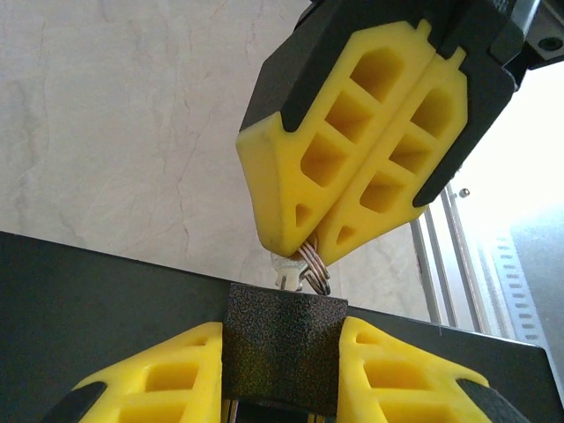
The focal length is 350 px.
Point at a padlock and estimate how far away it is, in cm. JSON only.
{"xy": [282, 352], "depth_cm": 8.3}
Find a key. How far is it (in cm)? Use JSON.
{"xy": [285, 271], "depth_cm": 9.7}
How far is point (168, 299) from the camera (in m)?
0.104
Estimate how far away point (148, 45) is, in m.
0.373
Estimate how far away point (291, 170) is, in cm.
8.4
